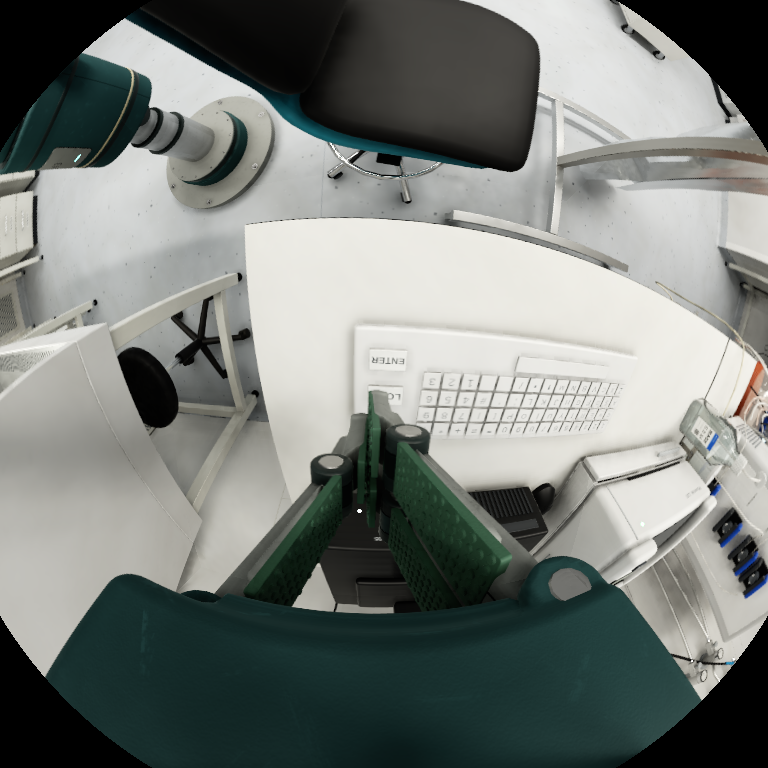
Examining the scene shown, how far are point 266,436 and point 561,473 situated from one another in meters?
1.227

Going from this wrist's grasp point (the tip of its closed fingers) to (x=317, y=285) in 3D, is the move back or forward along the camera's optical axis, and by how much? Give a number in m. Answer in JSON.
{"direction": "forward", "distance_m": 0.059}

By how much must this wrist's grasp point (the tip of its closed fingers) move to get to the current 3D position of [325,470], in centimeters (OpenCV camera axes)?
(-1.5, -0.1, -6.1)

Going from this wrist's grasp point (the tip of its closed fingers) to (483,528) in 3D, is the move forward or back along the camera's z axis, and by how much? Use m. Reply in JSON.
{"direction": "back", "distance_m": 0.114}

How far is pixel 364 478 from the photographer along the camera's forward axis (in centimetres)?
12.4

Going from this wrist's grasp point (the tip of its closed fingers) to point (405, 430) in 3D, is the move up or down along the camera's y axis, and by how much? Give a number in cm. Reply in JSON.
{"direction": "up", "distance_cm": 1.8}

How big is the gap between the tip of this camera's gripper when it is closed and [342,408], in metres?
0.134

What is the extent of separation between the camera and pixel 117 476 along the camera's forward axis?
0.378 m

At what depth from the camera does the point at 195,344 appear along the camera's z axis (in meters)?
1.016

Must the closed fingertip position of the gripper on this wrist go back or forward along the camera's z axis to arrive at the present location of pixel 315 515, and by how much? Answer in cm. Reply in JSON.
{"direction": "back", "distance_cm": 8.7}

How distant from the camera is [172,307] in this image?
601mm

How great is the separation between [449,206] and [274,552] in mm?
1181

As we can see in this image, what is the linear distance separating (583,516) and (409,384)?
14.95 inches

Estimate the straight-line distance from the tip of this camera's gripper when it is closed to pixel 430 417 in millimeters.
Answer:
133

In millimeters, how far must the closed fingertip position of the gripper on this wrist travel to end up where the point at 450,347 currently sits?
131

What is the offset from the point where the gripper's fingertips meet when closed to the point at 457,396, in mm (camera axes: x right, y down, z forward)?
(89, -25, 109)

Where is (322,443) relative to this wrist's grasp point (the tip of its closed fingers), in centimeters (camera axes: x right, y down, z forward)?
(-6.7, 3.7, 15.6)

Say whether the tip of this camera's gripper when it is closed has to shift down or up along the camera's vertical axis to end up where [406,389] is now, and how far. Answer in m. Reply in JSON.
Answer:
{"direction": "up", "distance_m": 0.032}

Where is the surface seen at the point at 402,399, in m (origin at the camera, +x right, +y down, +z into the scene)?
(0.019, 0.016, 0.277)

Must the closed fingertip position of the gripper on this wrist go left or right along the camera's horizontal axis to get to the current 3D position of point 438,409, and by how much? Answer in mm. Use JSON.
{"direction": "right", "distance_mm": 69}
